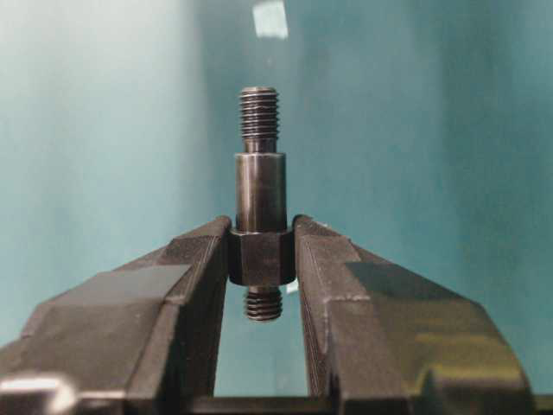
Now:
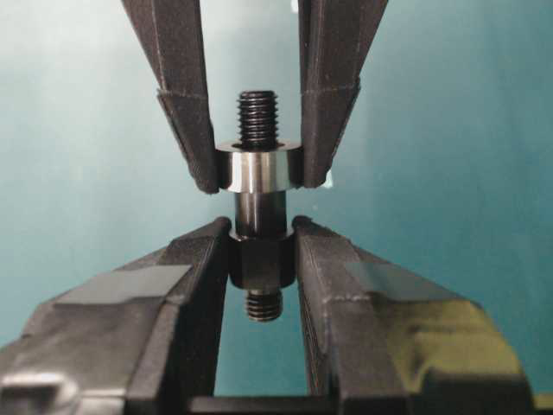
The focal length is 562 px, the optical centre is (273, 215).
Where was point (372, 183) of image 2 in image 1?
[363, 119]
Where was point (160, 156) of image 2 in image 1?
[129, 93]
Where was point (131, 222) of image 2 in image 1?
[105, 170]
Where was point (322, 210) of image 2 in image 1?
[310, 151]
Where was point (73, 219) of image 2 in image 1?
[41, 168]
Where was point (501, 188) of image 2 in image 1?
[500, 122]
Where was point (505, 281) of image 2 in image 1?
[499, 223]
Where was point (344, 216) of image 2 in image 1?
[333, 157]
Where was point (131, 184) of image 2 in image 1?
[101, 126]
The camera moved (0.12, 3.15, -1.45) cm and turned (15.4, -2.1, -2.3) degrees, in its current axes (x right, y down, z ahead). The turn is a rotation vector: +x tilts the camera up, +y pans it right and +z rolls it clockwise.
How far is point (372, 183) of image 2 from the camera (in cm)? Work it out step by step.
Match in image 1: (363, 119)
Lens distortion: small
Corrected for the turn = (363, 119) rotated by (-15.4, 2.1, 2.3) degrees = (384, 275)
Parallax in y = 275 − 183 = 92 px
Pixels from centre = 275 − 215 = 60 px
Depth = (focal length × move down − pixels from centre × move ahead) ÷ parallax = (562 × 3.15 − 60 × (-1.45)) ÷ 92 = (1770.3 − (-87)) ÷ 92 = 1857.3 ÷ 92 = 20.2 cm
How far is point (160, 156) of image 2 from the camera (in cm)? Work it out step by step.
Match in image 1: (129, 93)
Lens distortion: small
Corrected for the turn = (129, 93) rotated by (-15.4, 2.1, 2.3) degrees = (156, 241)
Parallax in y = 241 − 156 = 85 px
Pixels from centre = 241 − 215 = 26 px
Depth = (focal length × move down − pixels from centre × move ahead) ÷ parallax = (562 × 3.15 − 26 × (-1.45)) ÷ 85 = (1770.3 − (-37.7)) ÷ 85 = 1808 ÷ 85 = 21.3 cm
